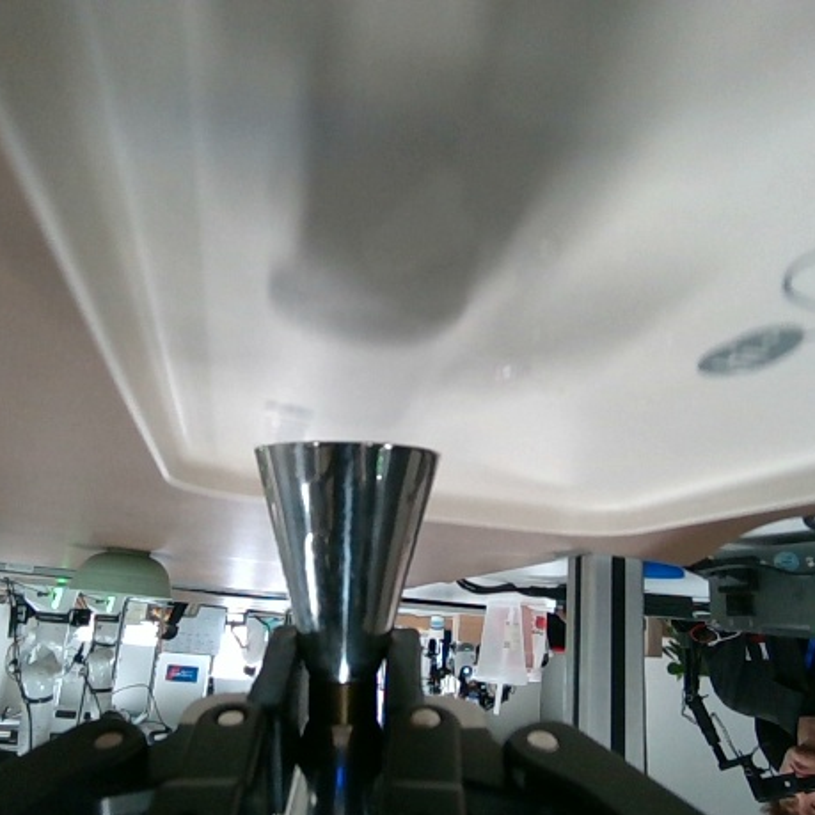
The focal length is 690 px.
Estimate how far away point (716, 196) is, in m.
0.10
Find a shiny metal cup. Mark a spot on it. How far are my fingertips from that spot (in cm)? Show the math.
Where the fingertips would meet: pixel (344, 693), depth ≈ 16.4 cm
Shiny metal cup: pixel (343, 501), depth ≈ 13.3 cm
Forward = object depth - fingertip depth = 13.3 - 16.4 = -3.1 cm
Right of the fingertips ≈ 0.2 cm
Down from the fingertips ≈ -4.9 cm
Straight-line distance = sqrt(forward^2 + right^2 + down^2) = sqrt((-3.1)^2 + 0.2^2 + (-4.9)^2) = 5.8 cm
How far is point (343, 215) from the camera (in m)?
0.12
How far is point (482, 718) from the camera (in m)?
0.12
